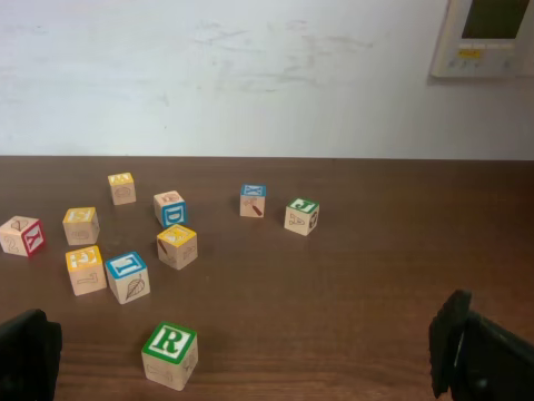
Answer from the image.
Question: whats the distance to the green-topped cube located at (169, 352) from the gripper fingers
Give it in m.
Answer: 0.175 meters away.

